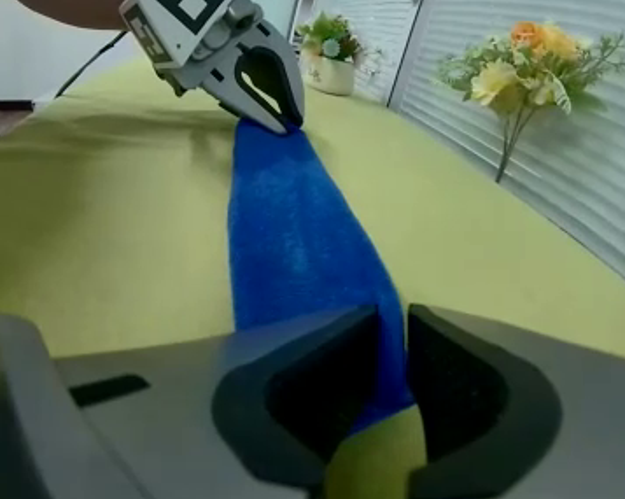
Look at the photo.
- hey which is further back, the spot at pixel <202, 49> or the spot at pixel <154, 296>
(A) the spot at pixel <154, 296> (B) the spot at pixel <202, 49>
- B
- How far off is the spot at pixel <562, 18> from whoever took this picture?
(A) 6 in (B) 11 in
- A
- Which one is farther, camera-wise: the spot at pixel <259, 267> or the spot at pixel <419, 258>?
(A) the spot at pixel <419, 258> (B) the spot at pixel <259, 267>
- A
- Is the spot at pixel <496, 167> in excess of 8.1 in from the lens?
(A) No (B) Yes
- B
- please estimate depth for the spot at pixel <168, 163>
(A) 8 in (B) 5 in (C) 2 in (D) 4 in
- A
